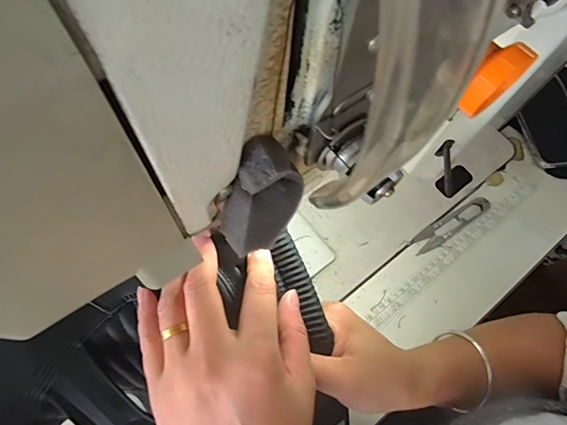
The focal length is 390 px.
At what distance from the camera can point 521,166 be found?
516mm

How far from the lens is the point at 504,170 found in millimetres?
516

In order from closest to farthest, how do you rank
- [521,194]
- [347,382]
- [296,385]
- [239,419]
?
[239,419]
[296,385]
[347,382]
[521,194]

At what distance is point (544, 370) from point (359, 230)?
0.22 meters

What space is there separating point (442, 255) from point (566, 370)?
16.1 centimetres

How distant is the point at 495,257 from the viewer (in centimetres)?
45.8

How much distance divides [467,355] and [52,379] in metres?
0.30

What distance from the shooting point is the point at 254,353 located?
0.681 ft

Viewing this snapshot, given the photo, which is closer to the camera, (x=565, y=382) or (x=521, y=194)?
(x=565, y=382)

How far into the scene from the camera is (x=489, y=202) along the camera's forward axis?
0.49 m

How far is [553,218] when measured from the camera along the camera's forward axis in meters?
0.48

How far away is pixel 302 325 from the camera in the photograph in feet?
0.83

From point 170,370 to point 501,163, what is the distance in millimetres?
493

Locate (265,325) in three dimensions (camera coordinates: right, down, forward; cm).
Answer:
(-1.0, 6.1, 21.7)

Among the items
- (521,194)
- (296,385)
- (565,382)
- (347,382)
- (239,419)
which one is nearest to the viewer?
(239,419)

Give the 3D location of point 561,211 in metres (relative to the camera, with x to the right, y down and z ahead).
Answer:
(0.352, -0.001, 0.488)

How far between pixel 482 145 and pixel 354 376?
406 millimetres

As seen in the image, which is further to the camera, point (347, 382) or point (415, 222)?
point (415, 222)

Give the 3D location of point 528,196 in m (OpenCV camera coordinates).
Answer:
(0.317, -0.021, 0.497)

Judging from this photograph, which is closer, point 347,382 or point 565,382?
point 347,382

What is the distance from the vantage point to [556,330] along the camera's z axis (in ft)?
1.18

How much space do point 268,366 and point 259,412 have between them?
22 millimetres

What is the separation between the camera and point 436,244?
46.9cm
